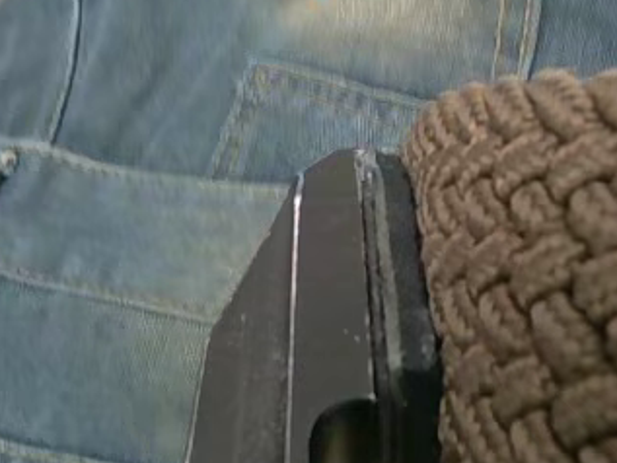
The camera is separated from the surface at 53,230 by 283 millimetres.
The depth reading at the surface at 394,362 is 63 millimetres.
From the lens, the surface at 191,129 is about 266 millimetres away.
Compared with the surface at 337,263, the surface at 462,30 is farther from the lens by 156 millimetres.
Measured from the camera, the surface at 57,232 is 281 millimetres away.
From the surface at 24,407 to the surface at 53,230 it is 62 millimetres.
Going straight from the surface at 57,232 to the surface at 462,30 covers 160 millimetres.
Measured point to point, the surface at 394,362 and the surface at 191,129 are 215 millimetres apart.
